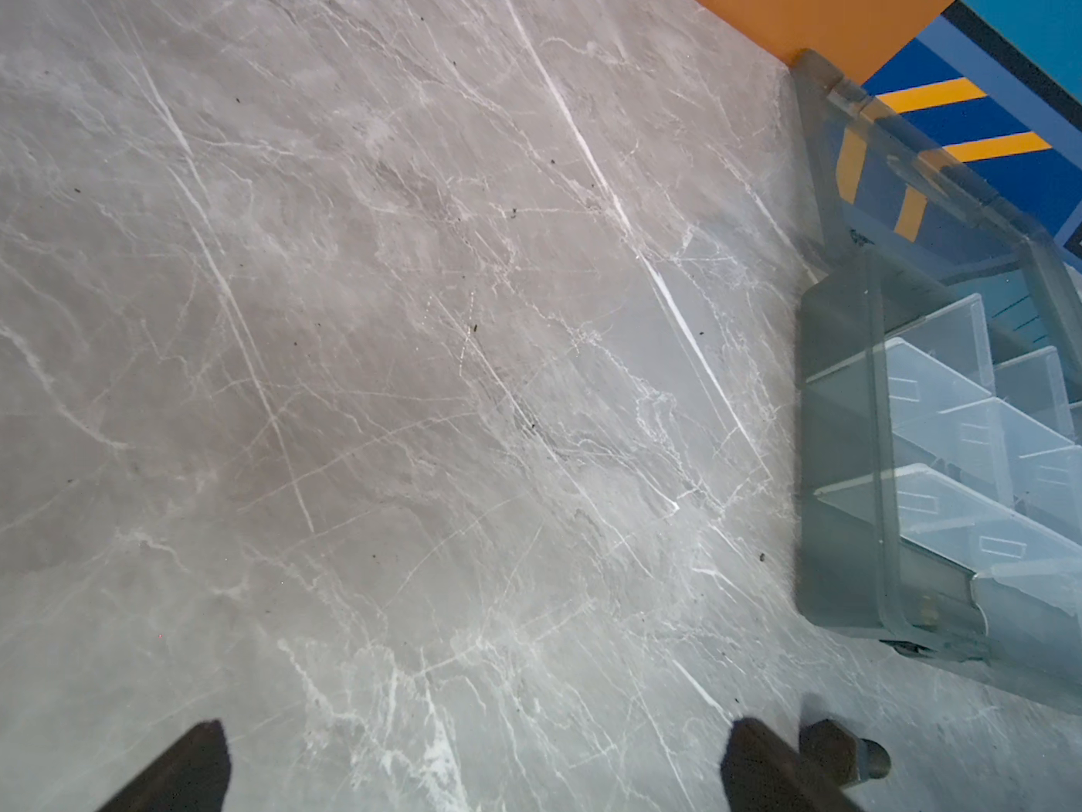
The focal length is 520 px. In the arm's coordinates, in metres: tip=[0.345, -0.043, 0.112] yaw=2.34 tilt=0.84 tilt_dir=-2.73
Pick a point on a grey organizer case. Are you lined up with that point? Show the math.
Grey organizer case: at (839, 522)
Going straight down, the gripper lands at: (368, 696)
Offset right in the picture ≈ 0.222 m
Offset up in the picture ≈ 0.068 m
Picture right, in the arm's axes = (cos(yaw), sin(yaw)) = (cos(2.34), sin(2.34)) = (-0.696, 0.718)
Picture up, in the arm's axes = (-sin(yaw), cos(yaw)) = (-0.718, -0.696)
Move = offset right × picture right + offset up × picture up = 0.222 × (-0.696, 0.718) + 0.068 × (-0.718, -0.696) = (-0.203, 0.112) m
New position = tip + move = (0.345, -0.043) + (-0.203, 0.112) = (0.142, 0.069) m
Length of the move = √((-0.203)² + 0.112²) = 0.232 m
Lined up (within 0.02 m)? 0.232 ≥ 0.02, so no
